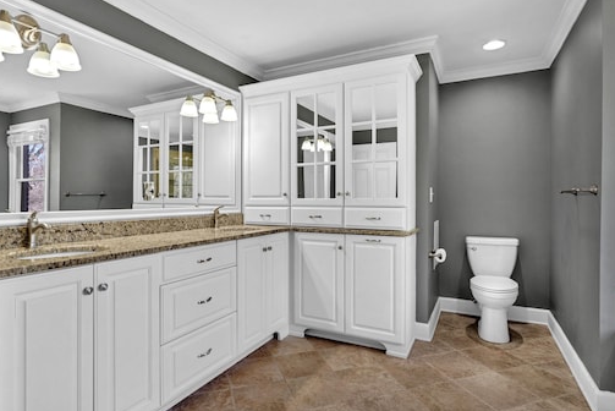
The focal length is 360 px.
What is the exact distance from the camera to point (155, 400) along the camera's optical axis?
1841 millimetres

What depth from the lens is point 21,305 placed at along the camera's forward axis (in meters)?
1.28

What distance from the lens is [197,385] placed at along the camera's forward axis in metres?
2.12

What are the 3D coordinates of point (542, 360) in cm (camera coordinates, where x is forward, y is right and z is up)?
(271, 168, -110)

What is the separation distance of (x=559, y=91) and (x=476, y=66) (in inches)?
30.9

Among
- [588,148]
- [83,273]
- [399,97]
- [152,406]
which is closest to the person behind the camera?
[83,273]

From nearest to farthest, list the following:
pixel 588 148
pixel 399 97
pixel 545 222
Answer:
pixel 588 148 < pixel 399 97 < pixel 545 222

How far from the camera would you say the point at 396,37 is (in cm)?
281

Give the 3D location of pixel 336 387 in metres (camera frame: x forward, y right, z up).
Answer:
(2.31, 0.18, -1.12)

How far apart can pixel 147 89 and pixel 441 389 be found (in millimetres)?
2732

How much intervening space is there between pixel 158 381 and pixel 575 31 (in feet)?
11.0

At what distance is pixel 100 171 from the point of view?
7.23 ft

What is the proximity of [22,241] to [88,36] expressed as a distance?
46.6 inches

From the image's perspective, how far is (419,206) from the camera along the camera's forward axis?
9.87ft

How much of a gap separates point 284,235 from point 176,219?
85 cm

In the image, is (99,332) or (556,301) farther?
(556,301)

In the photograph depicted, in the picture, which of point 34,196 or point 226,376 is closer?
point 34,196

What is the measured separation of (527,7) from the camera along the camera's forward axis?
7.91 ft

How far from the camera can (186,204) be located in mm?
2804

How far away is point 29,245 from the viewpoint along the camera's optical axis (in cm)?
175

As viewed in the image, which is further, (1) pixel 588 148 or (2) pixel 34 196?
(1) pixel 588 148

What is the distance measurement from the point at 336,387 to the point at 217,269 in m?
1.04

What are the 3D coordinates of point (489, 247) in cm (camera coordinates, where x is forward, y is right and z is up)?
(343, 168, -38)
